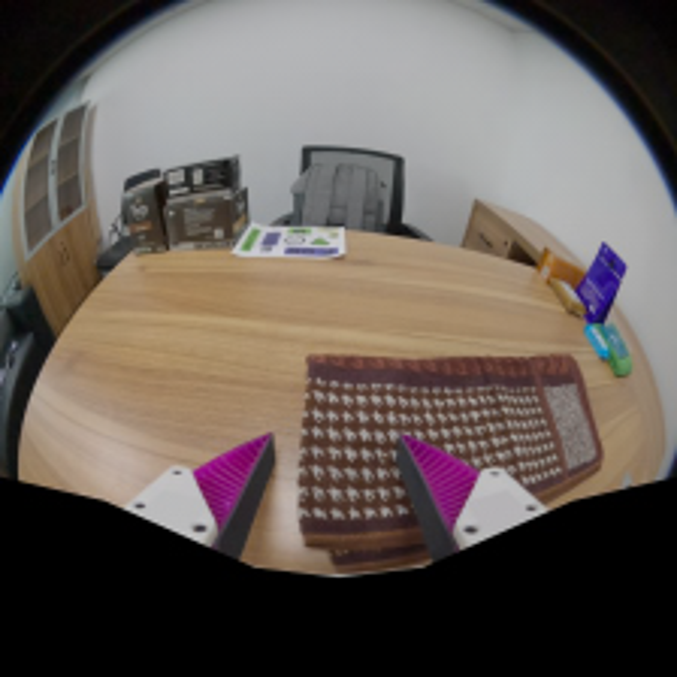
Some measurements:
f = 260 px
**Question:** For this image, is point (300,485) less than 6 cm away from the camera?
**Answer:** no

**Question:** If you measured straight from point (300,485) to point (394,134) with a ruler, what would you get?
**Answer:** approximately 1628 mm

